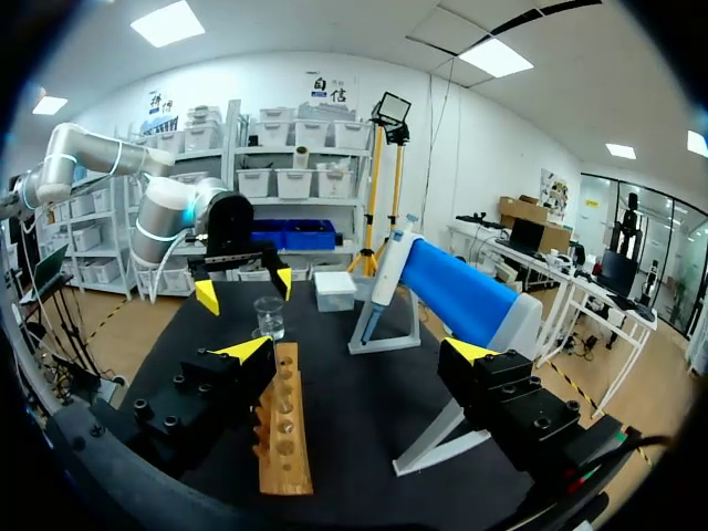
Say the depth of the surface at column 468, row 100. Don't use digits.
two hundred thirty-one centimetres
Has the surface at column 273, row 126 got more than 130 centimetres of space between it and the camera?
yes
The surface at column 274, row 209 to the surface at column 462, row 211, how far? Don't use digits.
two hundred twenty-eight centimetres
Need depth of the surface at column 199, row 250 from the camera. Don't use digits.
one hundred seventy-two centimetres
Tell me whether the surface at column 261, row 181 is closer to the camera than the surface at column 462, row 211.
yes
